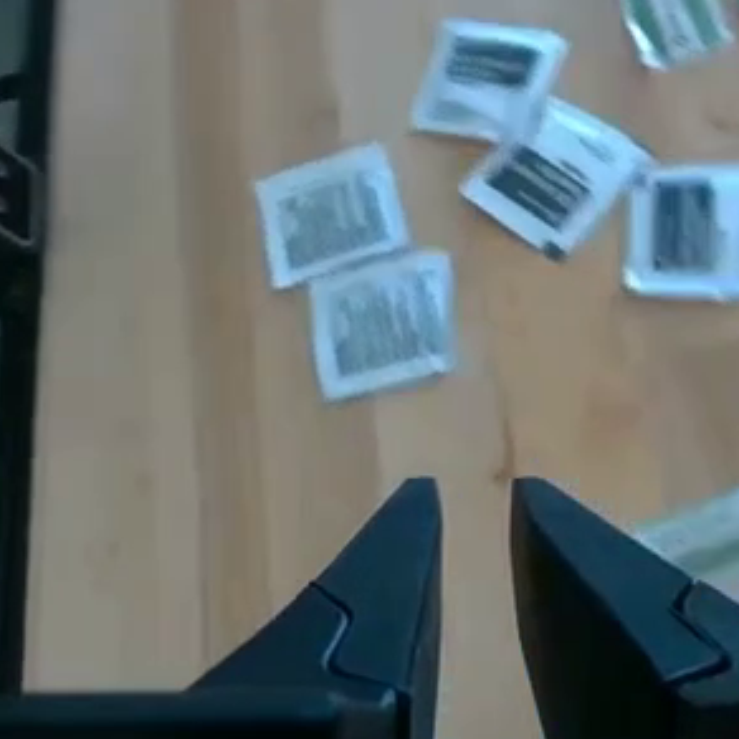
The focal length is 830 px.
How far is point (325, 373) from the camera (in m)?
0.305
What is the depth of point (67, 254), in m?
0.358
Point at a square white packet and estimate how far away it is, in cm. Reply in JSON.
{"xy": [330, 201], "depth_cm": 33.3}
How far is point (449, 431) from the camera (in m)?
0.286
